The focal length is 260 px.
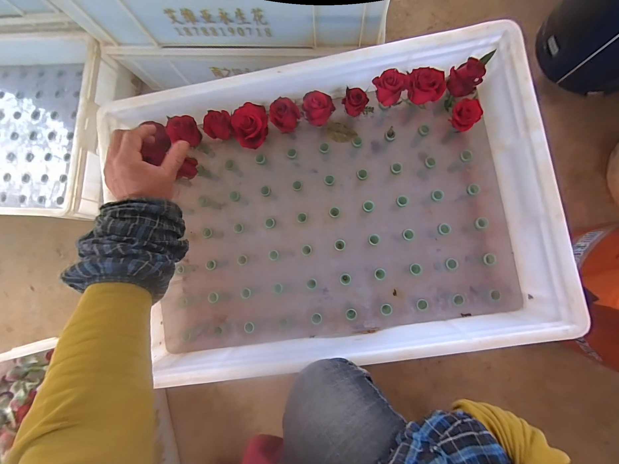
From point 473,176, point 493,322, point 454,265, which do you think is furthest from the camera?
point 473,176

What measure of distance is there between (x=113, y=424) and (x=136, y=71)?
777mm

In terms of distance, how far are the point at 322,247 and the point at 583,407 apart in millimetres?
705

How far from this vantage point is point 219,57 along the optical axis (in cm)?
60.9

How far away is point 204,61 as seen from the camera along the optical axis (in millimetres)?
620

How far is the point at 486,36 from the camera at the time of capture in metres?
0.37

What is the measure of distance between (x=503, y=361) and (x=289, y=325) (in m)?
0.55

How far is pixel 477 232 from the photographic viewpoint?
0.45 metres

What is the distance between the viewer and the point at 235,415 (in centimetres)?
65.0

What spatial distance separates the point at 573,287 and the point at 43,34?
46.58 inches

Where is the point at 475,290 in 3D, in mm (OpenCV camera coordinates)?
(263, 93, 415)

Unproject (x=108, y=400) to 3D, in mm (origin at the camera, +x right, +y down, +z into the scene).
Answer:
(-175, 146, 227)

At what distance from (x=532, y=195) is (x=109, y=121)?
643 mm

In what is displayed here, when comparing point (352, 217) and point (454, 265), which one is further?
point (352, 217)

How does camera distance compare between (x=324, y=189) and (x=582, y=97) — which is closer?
(x=324, y=189)

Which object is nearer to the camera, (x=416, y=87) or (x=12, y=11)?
(x=416, y=87)

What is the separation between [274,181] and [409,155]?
10.57 inches

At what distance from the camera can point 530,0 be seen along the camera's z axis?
0.67 m

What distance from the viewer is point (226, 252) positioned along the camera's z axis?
0.50 m

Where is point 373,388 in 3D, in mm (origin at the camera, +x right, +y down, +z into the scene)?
(65, 161, 269)

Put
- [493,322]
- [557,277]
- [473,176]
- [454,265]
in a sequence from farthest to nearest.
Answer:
[473,176] > [454,265] > [493,322] > [557,277]

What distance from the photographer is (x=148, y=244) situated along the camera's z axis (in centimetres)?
30.5

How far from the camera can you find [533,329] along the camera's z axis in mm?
337
